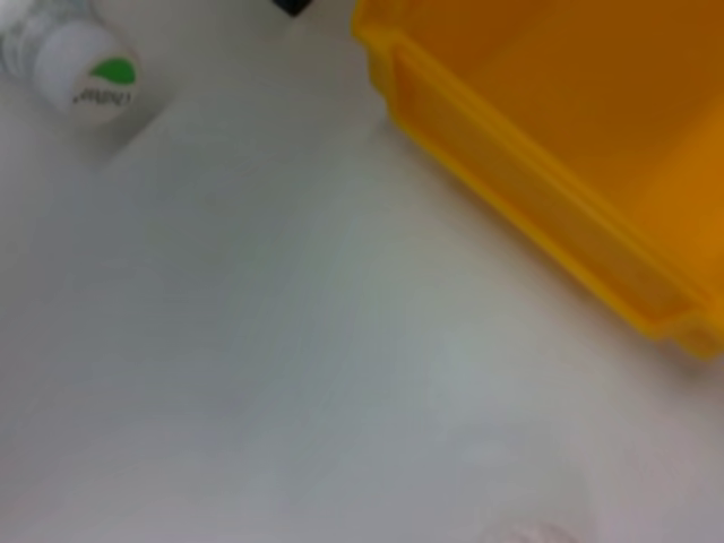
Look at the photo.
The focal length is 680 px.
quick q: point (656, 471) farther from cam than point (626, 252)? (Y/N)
Y
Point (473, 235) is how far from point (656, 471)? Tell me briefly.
Straight line: 10 cm.
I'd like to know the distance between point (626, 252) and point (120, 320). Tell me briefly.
Close to 17 cm.
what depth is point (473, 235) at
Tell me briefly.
24 cm, roughly.
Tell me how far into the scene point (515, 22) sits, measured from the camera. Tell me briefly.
Maybe 26 cm.
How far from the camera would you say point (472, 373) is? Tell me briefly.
Close to 23 cm.
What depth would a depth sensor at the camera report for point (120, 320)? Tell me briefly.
About 24 cm.
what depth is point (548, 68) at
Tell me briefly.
That's 26 cm.
